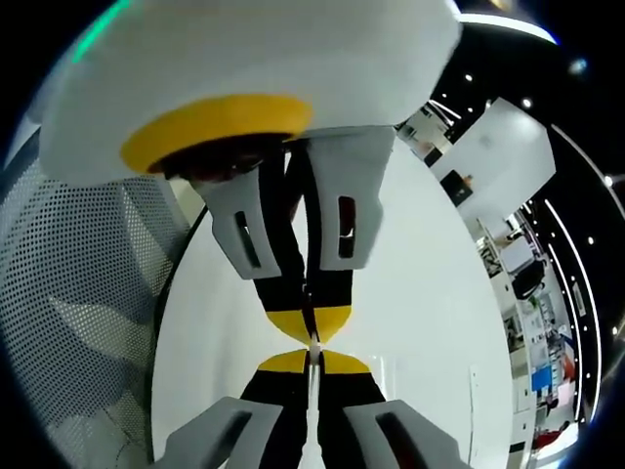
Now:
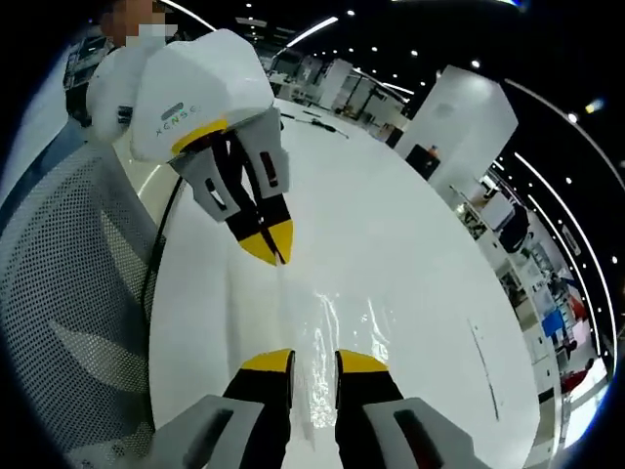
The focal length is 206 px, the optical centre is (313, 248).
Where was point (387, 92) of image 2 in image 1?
[433, 110]
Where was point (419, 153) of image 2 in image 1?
[454, 179]
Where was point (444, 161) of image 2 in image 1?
[477, 193]
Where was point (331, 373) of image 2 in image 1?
hidden
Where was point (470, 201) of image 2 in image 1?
[492, 239]
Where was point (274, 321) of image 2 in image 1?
[296, 348]
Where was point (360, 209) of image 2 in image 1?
[396, 235]
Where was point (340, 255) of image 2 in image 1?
[370, 284]
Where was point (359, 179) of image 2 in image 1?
[398, 200]
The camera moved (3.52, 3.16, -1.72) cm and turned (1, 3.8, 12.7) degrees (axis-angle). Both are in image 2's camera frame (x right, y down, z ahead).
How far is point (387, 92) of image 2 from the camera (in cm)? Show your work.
Match in image 1: (433, 110)
Lens distortion: too large to triangulate
Estimated depth ≈ 387.3 cm
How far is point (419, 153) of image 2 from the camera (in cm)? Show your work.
Match in image 1: (454, 179)
Lens distortion: too large to triangulate
Estimated depth ≈ 205.5 cm
